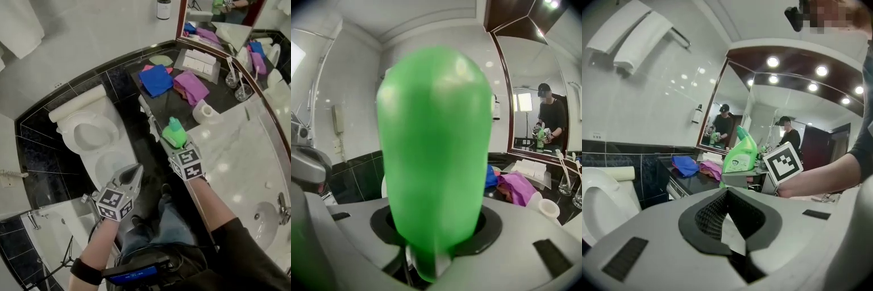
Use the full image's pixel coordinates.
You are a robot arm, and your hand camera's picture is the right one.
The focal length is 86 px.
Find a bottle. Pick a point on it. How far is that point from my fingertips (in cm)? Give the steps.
Where the fingertips would meet: at (732, 183), depth ≈ 11.0 cm
Bottle: at (740, 157), depth ≈ 21.7 cm
Forward = object depth - fingertip depth = 21.7 - 11.0 = 10.7 cm
Right of the fingertips ≈ 2.7 cm
Down from the fingertips ≈ -1.7 cm
Total distance = √(forward² + right² + down²) = √(10.7² + 2.7² + (-1.7)²) = 11.2 cm
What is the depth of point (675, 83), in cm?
47.1
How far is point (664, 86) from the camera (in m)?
0.418
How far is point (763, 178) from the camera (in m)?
0.170
